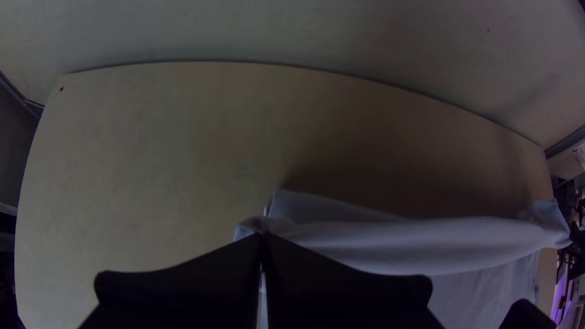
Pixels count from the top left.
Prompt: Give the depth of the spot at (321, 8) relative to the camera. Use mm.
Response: 222 millimeters

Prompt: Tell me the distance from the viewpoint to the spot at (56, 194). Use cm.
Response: 17 centimeters

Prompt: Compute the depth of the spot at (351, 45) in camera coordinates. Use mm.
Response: 273 millimeters

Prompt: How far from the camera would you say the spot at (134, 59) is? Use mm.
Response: 249 millimeters

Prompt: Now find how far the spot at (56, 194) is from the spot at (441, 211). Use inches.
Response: 18 inches

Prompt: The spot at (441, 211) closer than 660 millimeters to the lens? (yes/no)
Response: Yes

